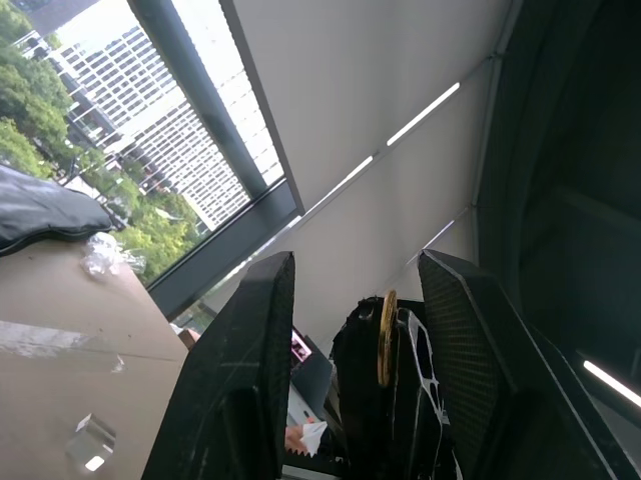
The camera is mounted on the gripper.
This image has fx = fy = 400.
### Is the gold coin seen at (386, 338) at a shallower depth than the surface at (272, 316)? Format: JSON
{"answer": false}

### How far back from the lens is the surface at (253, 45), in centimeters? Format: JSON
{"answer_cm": 94.2}

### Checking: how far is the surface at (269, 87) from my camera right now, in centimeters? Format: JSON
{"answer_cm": 103.2}

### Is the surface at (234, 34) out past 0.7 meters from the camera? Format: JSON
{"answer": true}

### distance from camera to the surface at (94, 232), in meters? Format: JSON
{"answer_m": 0.743}

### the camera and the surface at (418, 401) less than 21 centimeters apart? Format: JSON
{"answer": true}

